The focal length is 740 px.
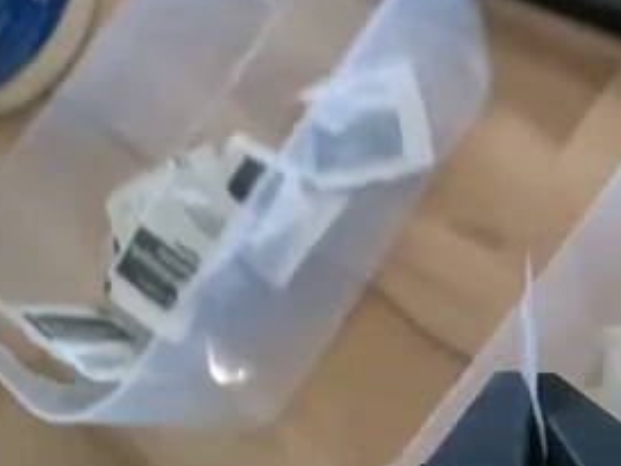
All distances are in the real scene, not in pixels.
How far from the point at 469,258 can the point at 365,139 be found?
2.35 inches

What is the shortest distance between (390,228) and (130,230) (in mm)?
95

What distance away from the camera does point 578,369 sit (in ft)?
0.71

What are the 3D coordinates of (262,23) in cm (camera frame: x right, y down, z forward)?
(-1.9, -9.5, 35.7)

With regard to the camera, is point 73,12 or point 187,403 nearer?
point 187,403

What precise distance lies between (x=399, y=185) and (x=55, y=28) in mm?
212

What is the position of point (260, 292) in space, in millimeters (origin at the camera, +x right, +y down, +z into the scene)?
(-16, 21, 266)

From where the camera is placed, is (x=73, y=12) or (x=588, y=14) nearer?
(x=588, y=14)

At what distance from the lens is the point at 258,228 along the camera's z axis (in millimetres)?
266

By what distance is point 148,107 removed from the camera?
1.224 ft

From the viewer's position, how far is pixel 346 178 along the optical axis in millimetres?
279

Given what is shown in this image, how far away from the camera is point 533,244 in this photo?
247 millimetres

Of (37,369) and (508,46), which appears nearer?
(37,369)

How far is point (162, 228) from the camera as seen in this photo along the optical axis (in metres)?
0.28

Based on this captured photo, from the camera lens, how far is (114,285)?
0.29m

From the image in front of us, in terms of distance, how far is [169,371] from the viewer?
23.4 centimetres

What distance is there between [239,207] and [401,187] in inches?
2.29
